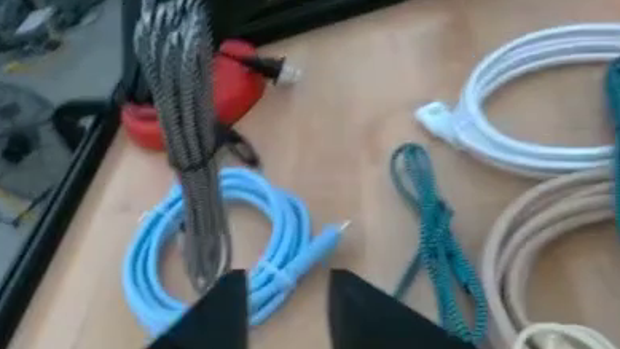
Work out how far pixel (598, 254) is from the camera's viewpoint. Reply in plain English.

Judging by eye, pixel (598, 254) is 25.8cm from the camera.

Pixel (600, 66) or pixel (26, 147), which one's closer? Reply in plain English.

Looking at pixel (26, 147) and pixel (600, 66), the camera sits closer to pixel (600, 66).

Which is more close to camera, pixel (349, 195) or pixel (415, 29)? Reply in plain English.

Between pixel (349, 195) and pixel (415, 29), the one more in the foreground is pixel (349, 195).

